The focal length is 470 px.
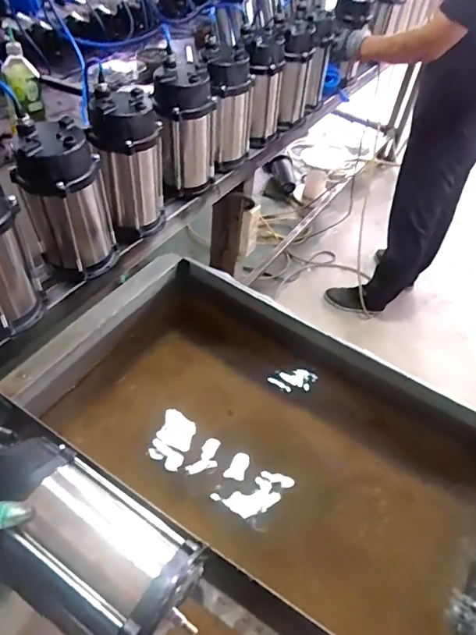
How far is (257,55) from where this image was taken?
40.57 inches

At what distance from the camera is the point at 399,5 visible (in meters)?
1.542

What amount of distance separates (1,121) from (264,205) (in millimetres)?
1438

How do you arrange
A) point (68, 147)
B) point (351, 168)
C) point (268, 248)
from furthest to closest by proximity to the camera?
point (351, 168) → point (268, 248) → point (68, 147)

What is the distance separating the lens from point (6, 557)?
1.681 feet

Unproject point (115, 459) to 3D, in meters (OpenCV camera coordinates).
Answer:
(-0.228, 0.264, 0.862)

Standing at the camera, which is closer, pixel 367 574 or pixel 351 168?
pixel 367 574

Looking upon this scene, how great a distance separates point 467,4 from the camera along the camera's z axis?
3.732ft

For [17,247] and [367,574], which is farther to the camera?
[17,247]

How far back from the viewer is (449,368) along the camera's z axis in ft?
5.949

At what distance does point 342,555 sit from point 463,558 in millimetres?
186

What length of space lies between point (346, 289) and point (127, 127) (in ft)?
4.250

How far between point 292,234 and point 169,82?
43.48 inches

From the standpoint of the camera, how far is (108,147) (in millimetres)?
810

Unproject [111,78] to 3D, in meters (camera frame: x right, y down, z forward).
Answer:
(-0.377, -0.711, 1.384)

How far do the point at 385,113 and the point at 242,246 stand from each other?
1546 millimetres

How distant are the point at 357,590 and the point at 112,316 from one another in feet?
1.986

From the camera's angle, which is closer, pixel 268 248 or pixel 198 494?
pixel 198 494

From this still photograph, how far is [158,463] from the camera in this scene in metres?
0.858

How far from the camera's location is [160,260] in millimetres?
928

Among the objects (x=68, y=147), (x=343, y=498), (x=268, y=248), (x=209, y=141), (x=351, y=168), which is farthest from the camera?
(x=351, y=168)

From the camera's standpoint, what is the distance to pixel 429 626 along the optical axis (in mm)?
690

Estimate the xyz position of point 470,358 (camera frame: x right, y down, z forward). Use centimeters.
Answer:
(92.5, 16.3, 184.9)
